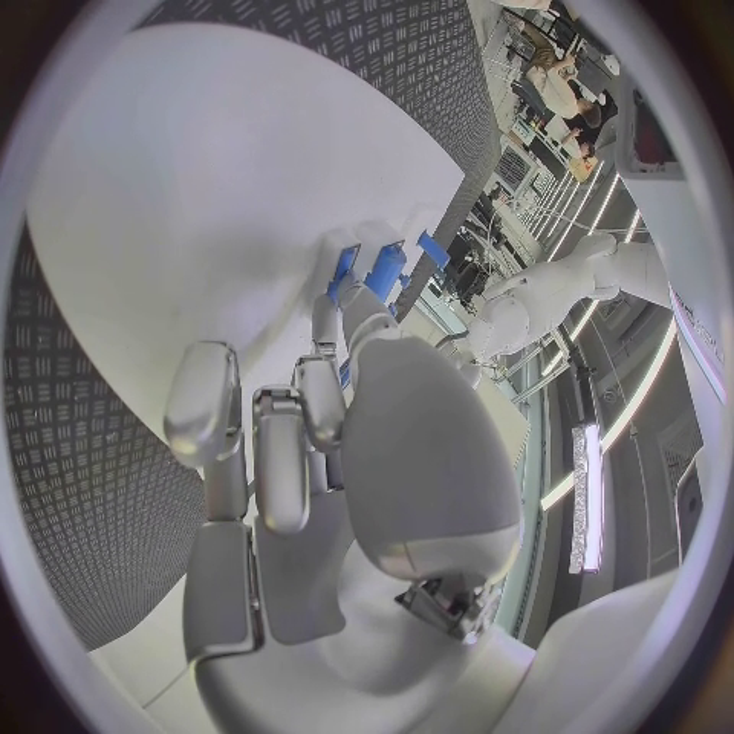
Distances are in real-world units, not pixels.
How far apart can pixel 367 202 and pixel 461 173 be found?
0.688 feet

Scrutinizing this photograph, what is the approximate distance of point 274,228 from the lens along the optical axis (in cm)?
7.2

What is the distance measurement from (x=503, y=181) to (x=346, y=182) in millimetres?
2666

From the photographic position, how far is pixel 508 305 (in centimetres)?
30.8

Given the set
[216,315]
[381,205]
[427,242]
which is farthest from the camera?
[427,242]

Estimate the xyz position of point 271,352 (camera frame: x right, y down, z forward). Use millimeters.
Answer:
(-57, -7, 125)

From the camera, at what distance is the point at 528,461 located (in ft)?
5.49

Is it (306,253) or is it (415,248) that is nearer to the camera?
(306,253)

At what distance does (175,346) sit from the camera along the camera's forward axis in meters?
0.06

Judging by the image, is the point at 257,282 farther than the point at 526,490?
No

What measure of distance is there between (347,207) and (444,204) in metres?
0.20

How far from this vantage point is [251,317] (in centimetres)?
9.2

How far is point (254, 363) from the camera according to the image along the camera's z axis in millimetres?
115

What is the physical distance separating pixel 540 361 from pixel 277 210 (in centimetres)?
314.7

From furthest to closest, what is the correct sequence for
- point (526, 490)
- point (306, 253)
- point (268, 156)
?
point (526, 490) > point (306, 253) > point (268, 156)

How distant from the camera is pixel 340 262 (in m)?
0.10

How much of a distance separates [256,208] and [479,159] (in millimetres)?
382

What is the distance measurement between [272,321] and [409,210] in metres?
0.14

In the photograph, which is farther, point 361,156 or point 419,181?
point 419,181

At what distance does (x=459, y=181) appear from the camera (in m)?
0.22

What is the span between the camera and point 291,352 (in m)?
0.15

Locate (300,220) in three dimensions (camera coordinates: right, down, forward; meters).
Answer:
(-0.027, -0.052, 0.081)

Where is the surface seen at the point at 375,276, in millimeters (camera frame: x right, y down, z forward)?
(10, -50, 136)
